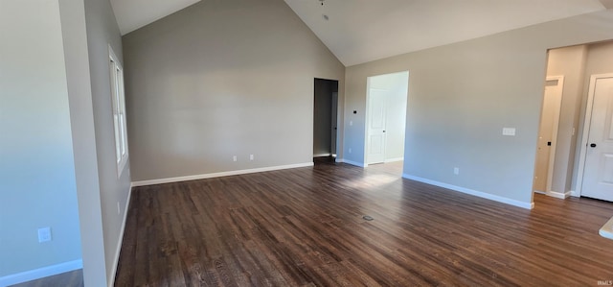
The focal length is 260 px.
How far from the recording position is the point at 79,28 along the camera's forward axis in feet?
5.32

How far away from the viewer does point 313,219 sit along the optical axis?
338cm

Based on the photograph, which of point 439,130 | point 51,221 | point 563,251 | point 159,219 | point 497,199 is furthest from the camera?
point 439,130

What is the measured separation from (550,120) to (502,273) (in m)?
3.62

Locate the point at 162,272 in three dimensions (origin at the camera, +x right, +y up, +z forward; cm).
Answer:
(-123, -110, 224)

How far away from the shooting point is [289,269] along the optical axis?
230 cm

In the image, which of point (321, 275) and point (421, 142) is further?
point (421, 142)

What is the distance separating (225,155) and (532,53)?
545 cm

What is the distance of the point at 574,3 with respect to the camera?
3123mm

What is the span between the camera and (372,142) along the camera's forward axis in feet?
22.7

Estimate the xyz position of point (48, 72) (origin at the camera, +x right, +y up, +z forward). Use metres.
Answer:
(-2.01, 0.55, 2.04)

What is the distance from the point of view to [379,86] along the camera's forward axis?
6.96m

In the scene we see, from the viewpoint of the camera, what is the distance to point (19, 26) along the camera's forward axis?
192cm

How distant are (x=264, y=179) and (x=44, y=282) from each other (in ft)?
11.4

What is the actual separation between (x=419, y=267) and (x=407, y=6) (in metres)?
3.86

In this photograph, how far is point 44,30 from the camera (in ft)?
6.50

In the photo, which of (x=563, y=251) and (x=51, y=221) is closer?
(x=51, y=221)

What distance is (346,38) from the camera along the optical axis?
19.4ft

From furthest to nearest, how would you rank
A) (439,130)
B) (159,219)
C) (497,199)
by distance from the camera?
(439,130)
(497,199)
(159,219)

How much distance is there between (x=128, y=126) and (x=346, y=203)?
12.9 feet

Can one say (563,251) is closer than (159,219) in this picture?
Yes

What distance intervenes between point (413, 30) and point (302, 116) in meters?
3.04

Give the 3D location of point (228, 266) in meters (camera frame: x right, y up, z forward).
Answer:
(-0.70, -1.10, 2.35)
